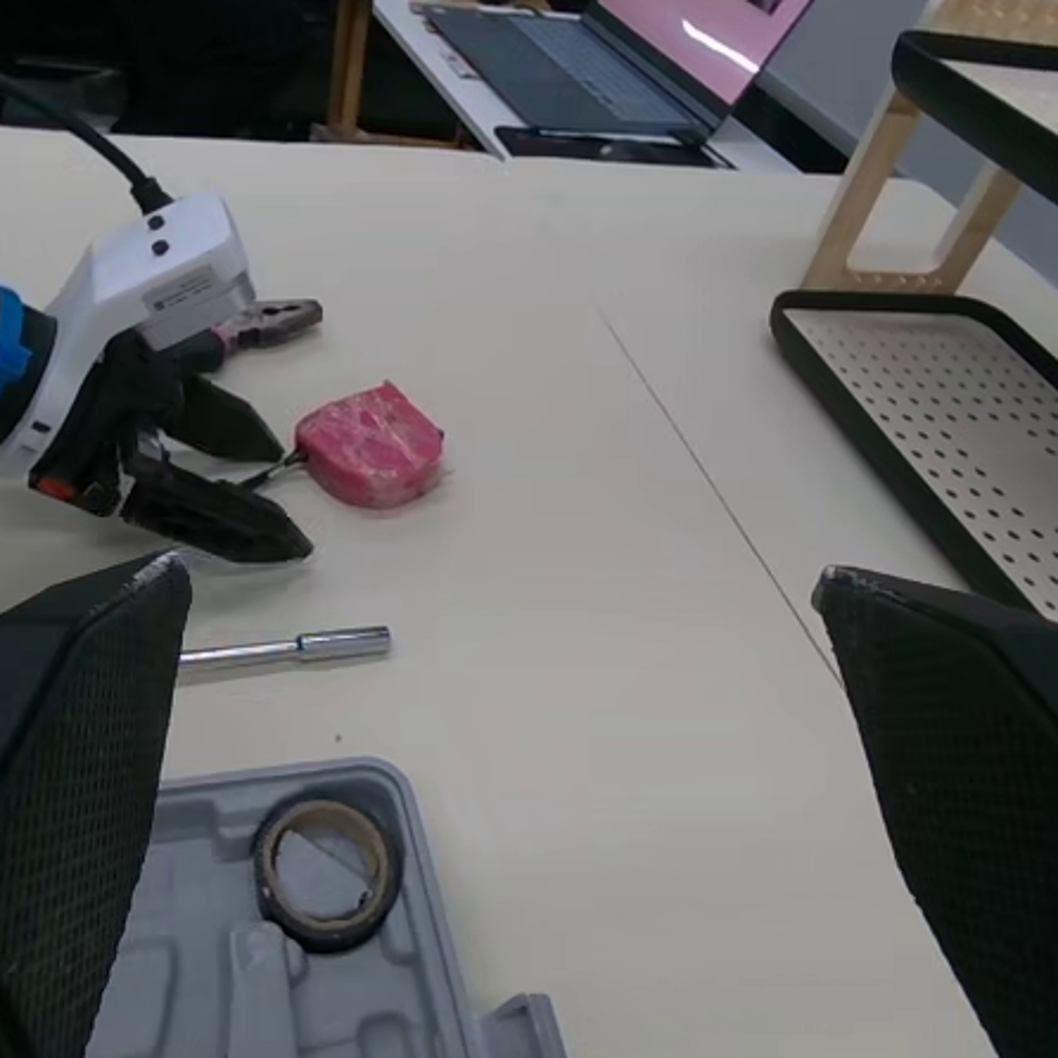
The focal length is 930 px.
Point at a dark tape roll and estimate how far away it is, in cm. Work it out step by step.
Pixel: (321, 933)
Edges: (258, 829), (387, 914)
Span in the image = sqrt((387 - 258)**2 + (914 - 829)**2) = 154 px
True span ~ 4.4 cm
Depth = focal length * true span / span in the image = 930 * 4.4 / 154 = 26.6 cm
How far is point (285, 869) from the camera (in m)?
0.27
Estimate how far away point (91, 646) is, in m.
0.07
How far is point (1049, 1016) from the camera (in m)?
0.07
